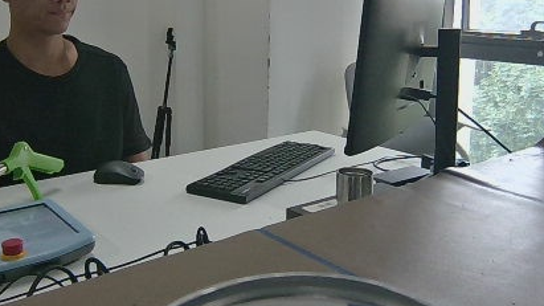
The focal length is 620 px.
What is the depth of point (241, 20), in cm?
251.0
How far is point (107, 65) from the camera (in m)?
1.520
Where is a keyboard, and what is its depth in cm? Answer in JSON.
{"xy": [254, 175], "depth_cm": 129.7}
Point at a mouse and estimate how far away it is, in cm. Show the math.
Location: (119, 171)
Edge pixels: (94, 172), (143, 172)
Apparent size = 143 − 94 = 49 px
True size ≈ 10.1 cm
Depth = focal length × true size ÷ apparent size = 620 × 10.1 ÷ 49 = 127.8 cm
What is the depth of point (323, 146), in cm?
155.3
